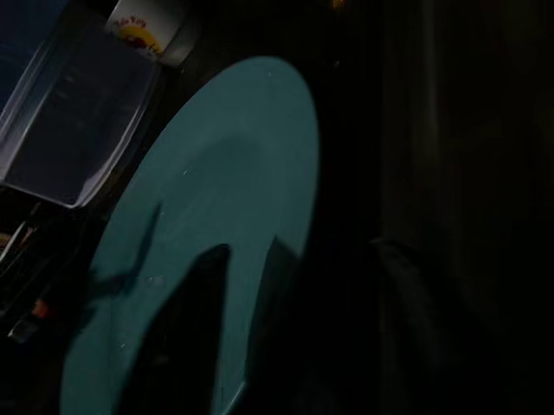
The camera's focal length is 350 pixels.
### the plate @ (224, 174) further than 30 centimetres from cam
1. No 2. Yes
1

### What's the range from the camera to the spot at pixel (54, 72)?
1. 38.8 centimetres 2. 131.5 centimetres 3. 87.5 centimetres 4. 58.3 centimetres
1

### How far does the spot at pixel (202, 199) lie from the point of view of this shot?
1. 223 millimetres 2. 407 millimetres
1

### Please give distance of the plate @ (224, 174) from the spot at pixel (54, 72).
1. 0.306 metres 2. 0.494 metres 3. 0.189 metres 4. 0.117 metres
1

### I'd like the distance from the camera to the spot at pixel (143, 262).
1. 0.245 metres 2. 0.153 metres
1

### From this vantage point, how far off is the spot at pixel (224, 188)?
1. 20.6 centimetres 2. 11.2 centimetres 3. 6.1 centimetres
1

